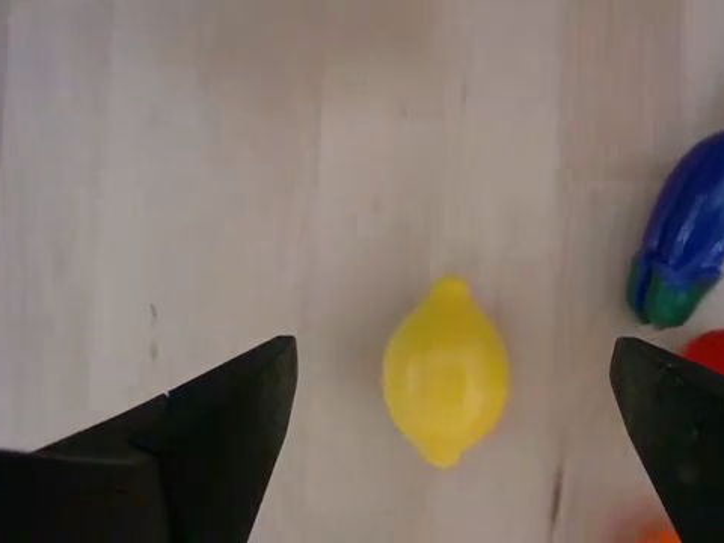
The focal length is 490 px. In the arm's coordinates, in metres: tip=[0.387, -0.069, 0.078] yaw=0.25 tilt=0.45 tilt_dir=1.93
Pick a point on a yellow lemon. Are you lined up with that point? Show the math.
Yellow lemon: pixel (442, 374)
Where the gripper would land: (438, 351)
Offset right in the image ≈ 0.001 m
Offset up in the image ≈ -0.007 m
Image right, in the arm's axes = (cos(yaw), sin(yaw)) = (cos(0.25), sin(0.25)) = (0.969, 0.247)
Image up, in the arm's axes = (-sin(yaw), cos(yaw)) = (-0.247, 0.969)
Move = offset right × image right + offset up × image up = 0.001 × (0.969, 0.247) + (-0.007) × (-0.247, 0.969) = (0.003, -0.007) m
Target = tip + move = (0.387, -0.069) + (0.003, -0.007) = (0.390, -0.076) m
Length of the move = √(0.003² + (-0.007)²) = 0.008 m
Lined up (within 0.02 m)? 0.008 < 0.02, so yes
